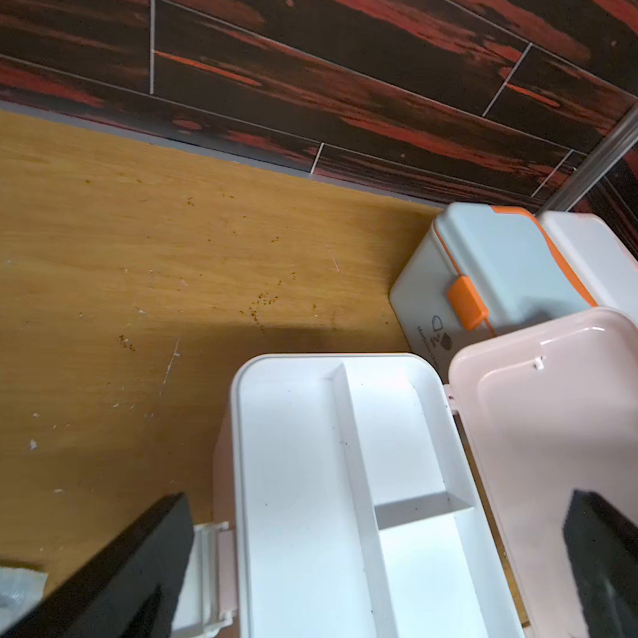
How far forward until the jaws are level with the open pinkish kit at (301,470) (m)? 0.110 meters from the fingertips.
Should the TCP slide left or right to align with the open pinkish kit at (301,470)? That's left.
